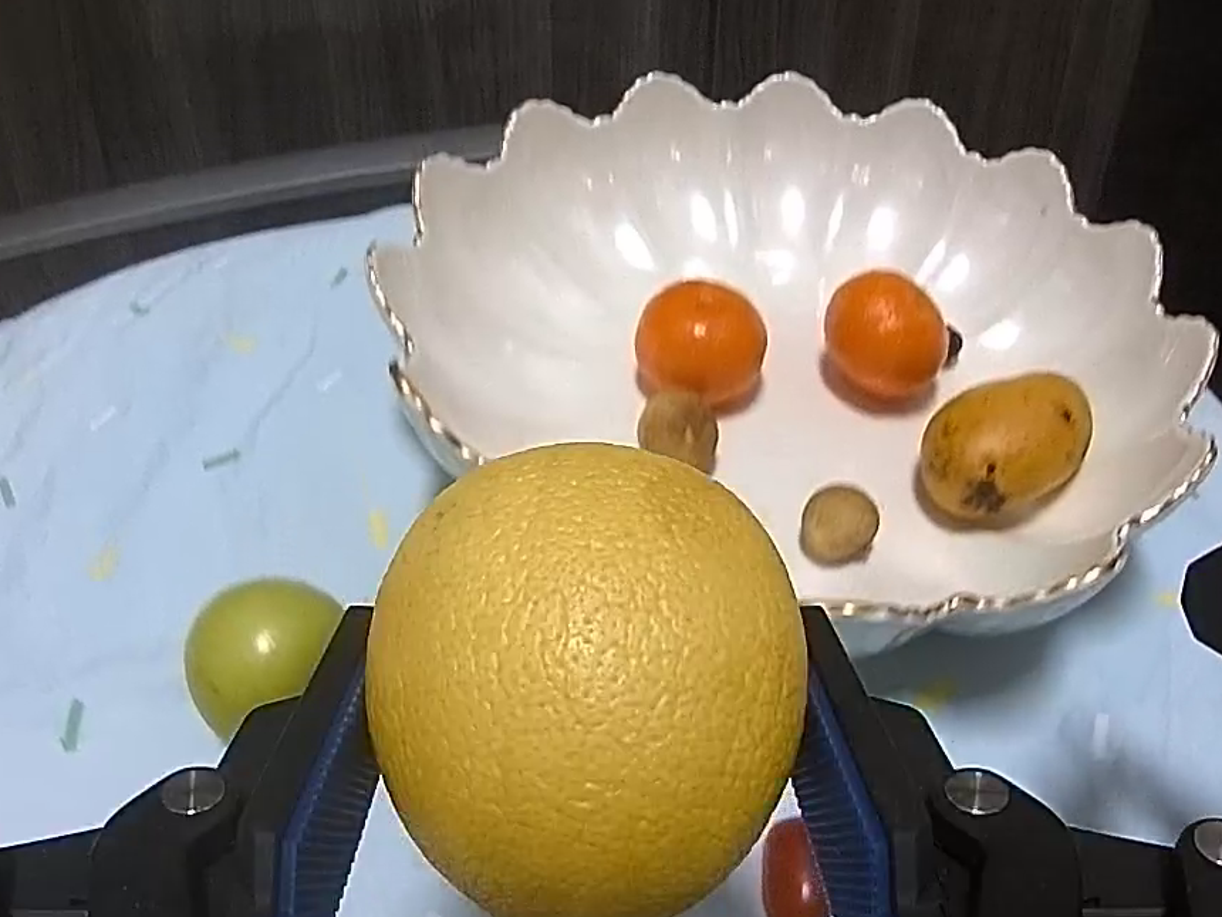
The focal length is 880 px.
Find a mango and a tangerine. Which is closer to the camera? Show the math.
Mango: at (999, 445), depth ~ 24.3 cm
Tangerine: at (699, 337), depth ~ 29.0 cm
Compare the depths: 24.3 < 29.0
Closer to the camera: mango
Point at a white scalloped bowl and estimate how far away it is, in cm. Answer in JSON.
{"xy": [533, 266], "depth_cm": 34.3}
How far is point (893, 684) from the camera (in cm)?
23.0
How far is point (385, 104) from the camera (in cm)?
58.2
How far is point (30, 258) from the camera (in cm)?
57.7
